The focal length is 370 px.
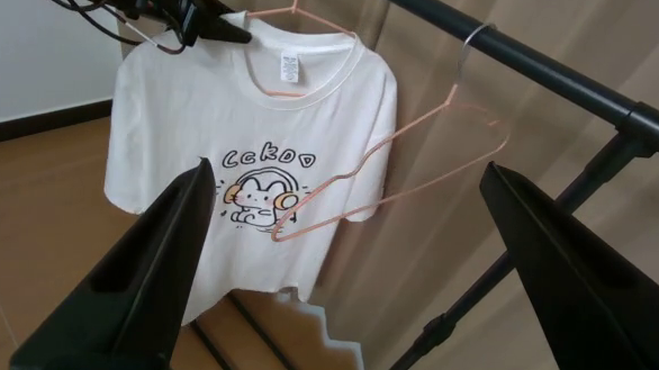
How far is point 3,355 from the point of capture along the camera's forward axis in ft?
3.242

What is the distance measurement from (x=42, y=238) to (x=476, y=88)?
59.69 inches

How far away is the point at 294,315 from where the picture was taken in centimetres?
135.7

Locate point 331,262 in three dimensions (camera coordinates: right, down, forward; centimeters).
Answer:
(0.5, 26.0, 119.3)

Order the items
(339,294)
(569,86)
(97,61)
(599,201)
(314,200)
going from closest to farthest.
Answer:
(569,86) → (599,201) → (314,200) → (339,294) → (97,61)

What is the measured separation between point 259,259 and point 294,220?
14.2 centimetres

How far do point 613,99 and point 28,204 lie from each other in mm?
1789

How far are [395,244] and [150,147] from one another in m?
0.647

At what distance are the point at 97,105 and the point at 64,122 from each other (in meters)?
0.172

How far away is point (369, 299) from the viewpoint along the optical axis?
3.741ft

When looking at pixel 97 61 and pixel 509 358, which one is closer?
pixel 509 358

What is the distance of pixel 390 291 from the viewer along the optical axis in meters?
1.071

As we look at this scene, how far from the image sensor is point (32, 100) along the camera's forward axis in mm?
1557

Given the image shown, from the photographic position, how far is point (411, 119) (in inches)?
30.48

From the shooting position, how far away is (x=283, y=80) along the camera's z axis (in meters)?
0.576

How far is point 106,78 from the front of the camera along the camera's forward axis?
1.768m

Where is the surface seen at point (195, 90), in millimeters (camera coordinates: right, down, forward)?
(-211, -147, 561)

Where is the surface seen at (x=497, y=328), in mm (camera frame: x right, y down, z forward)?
(397, 341, 839)

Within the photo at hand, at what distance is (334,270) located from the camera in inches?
47.43

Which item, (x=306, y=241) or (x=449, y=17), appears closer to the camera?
(x=449, y=17)

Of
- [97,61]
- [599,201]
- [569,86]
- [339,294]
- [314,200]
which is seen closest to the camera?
[569,86]

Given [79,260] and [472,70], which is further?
[79,260]

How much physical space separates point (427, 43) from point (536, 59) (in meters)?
0.395
